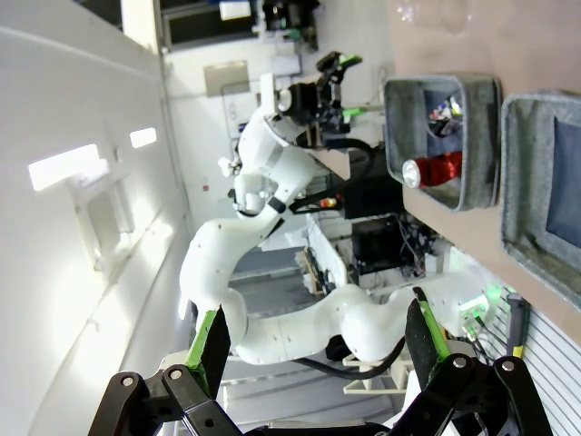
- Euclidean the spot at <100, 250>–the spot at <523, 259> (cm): 275
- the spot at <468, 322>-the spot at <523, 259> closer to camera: spot at <523, 259>
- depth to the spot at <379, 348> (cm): 68
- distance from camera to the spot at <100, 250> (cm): 240
